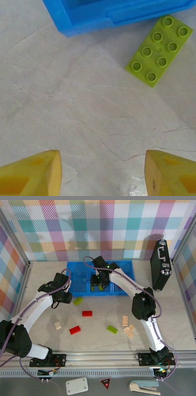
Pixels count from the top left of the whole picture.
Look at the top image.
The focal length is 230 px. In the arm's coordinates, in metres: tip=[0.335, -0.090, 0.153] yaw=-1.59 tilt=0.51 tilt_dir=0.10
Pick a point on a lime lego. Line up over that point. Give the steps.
Lime lego: pixel (159, 50)
Going straight down, the gripper lands at: (111, 118)
Offset right in the picture ≈ 0.045 m
Offset up in the picture ≈ 0.064 m
Picture right, in the arm's axes = (cos(yaw), sin(yaw)) = (cos(-1.59), sin(-1.59)) = (-0.019, -1.000)
Picture up, in the arm's axes = (-sin(yaw), cos(yaw)) = (1.000, -0.019)
Move = offset right × picture right + offset up × picture up = 0.045 × (-0.019, -1.000) + 0.064 × (1.000, -0.019) = (0.063, -0.046) m
New position = tip + move = (0.335, -0.090) + (0.063, -0.046) = (0.398, -0.136) m
Length of the move = √(0.063² + (-0.046)²) = 0.078 m
Already lined up (within 0.02 m)? 0.078 ≥ 0.02, so no
